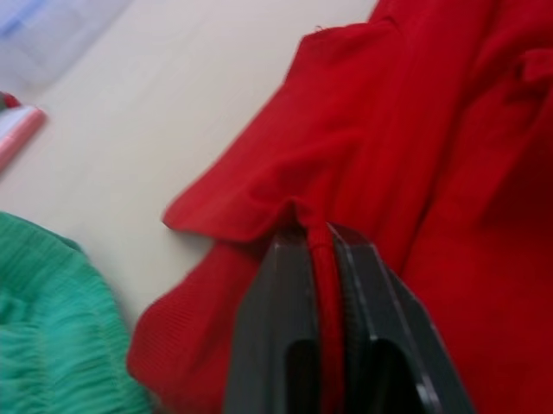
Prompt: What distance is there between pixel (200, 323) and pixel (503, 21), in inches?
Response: 6.2 inches

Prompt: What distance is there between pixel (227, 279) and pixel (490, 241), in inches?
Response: 2.7 inches

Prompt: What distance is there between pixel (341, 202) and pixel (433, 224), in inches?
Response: 1.1 inches

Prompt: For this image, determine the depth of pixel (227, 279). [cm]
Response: 9.5 centimeters

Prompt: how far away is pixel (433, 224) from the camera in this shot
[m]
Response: 0.093 meters

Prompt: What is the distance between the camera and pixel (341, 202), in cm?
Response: 10.5 centimeters

